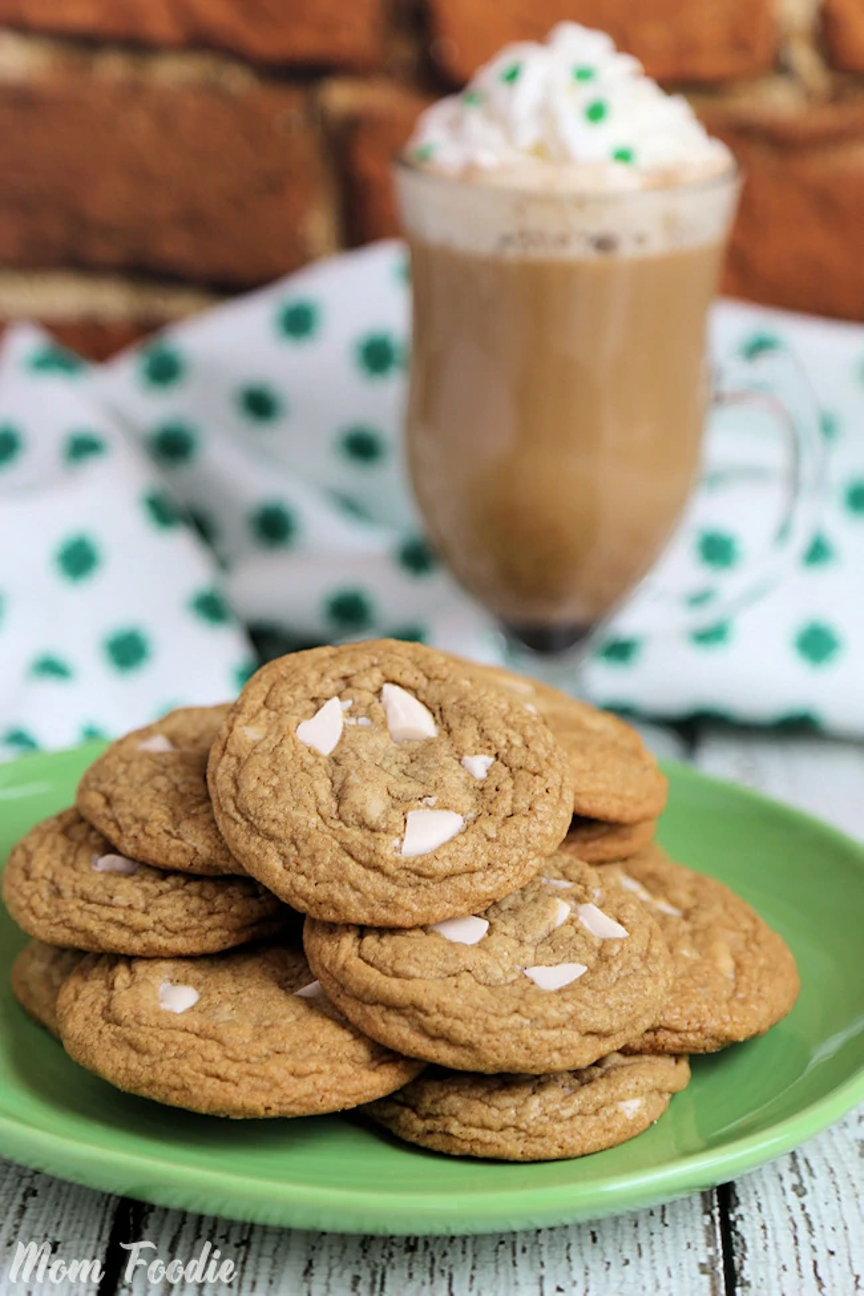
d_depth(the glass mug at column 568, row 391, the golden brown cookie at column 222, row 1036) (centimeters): 18.0
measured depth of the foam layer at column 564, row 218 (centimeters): 59.9
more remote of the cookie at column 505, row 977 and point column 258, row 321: point column 258, row 321
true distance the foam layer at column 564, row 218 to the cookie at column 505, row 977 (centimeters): 22.9
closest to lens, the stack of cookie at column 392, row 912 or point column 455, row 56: stack of cookie at column 392, row 912
